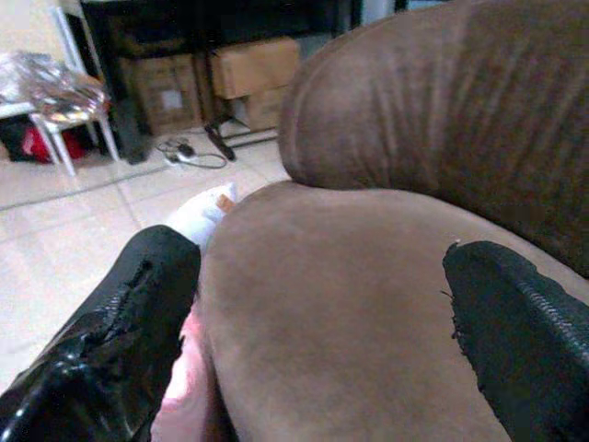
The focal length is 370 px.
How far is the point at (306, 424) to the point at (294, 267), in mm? 204
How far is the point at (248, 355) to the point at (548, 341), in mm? 411
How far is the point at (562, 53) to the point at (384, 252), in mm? 398
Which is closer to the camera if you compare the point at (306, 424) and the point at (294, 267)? point at (306, 424)
